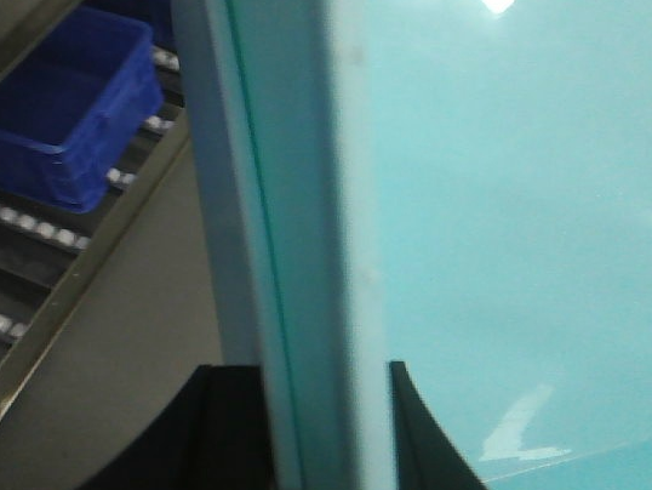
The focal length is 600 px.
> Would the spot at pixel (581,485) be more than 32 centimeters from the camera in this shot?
no
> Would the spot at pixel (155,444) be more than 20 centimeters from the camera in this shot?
no
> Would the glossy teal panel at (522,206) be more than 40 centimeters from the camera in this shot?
no
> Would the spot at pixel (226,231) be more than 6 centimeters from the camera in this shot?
yes
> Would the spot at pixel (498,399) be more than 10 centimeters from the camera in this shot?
yes
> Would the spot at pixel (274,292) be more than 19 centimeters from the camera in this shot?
no
